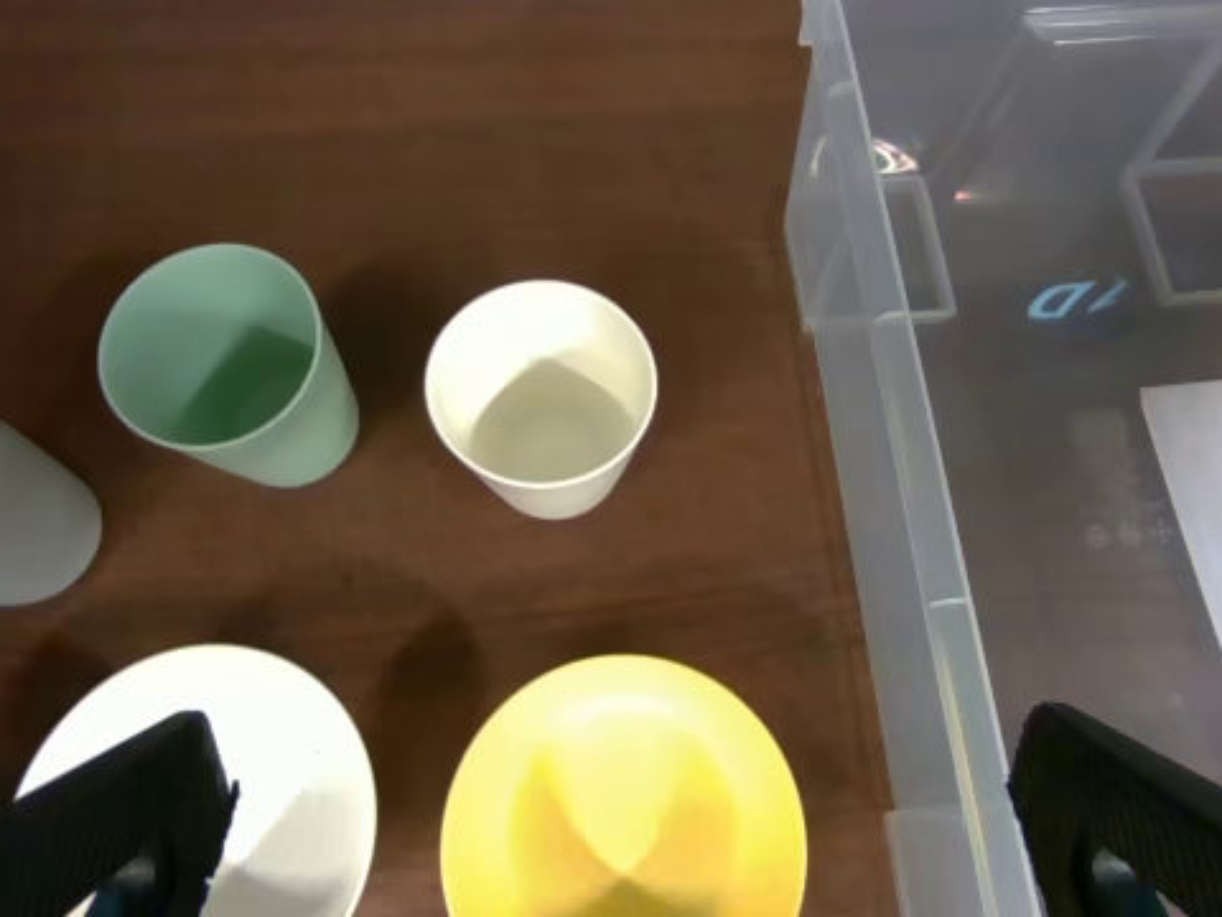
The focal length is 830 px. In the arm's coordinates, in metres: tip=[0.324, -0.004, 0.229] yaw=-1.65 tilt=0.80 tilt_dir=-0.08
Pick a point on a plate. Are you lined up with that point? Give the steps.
Plate: pixel (622, 806)
Going straight down, the gripper lands at: (622, 755)
Gap right in the picture ≈ -0.001 m
Gap up in the picture ≈ -0.018 m
Picture right, in the arm's axes = (cos(yaw), sin(yaw)) = (cos(-1.65), sin(-1.65)) = (-0.079, -0.997)
Picture up, in the arm's axes = (-sin(yaw), cos(yaw)) = (0.997, -0.079)
Move = gap right × picture right + gap up × picture up = -0.001 × (-0.079, -0.997) + (-0.018) × (0.997, -0.079) = (-0.018, 0.002) m
Goal = tip + move = (0.324, -0.004) + (-0.018, 0.002) = (0.306, -0.002) m
Distance to move = √((-0.018)² + 0.002²) = 0.018 m
Lined up (within 0.02 m)? 0.018 < 0.02, so yes
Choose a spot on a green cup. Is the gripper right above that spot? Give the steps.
Green cup: pixel (222, 368)
Going straight down, the gripper lands at: (622, 755)
Gap right in the picture ≈ -0.167 m
Gap up in the picture ≈ 0.148 m
Picture right, in the arm's axes = (cos(yaw), sin(yaw)) = (cos(-1.65), sin(-1.65)) = (-0.079, -0.997)
Picture up, in the arm's axes = (-sin(yaw), cos(yaw)) = (0.997, -0.079)
Move = gap right × picture right + gap up × picture up = -0.167 × (-0.079, -0.997) + 0.148 × (0.997, -0.079) = (0.161, 0.155) m
Goal = tip + move = (0.324, -0.004) + (0.161, 0.155) = (0.485, 0.151) m
Distance to move = √(0.161² + 0.155²) = 0.223 m
Lined up (within 0.02 m)? 0.223 ≥ 0.02, so no
